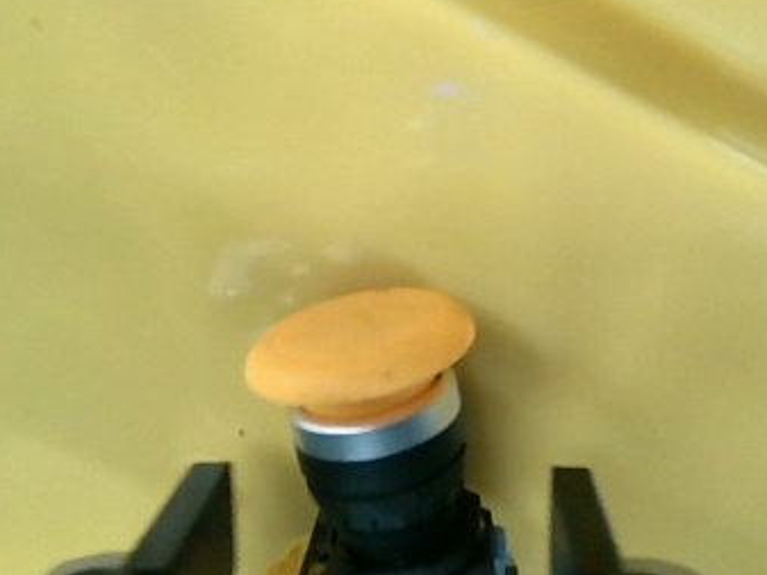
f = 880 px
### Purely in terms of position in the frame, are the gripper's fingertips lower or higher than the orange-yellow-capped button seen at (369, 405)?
In the frame, the gripper's fingertips appear lower than the orange-yellow-capped button seen at (369, 405).

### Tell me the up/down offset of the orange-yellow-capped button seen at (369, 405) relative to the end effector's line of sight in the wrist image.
That's 0.026 m up, gripper frame.

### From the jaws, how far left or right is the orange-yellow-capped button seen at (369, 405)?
For the orange-yellow-capped button seen at (369, 405): 0.003 m to the left.

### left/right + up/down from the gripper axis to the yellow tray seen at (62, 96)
In the gripper's own frame, pointing the fingers straight at the yellow tray seen at (62, 96) calls for a shift of 0.063 m to the left and 0.077 m up.

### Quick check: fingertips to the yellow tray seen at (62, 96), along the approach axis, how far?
0.011 m ahead.

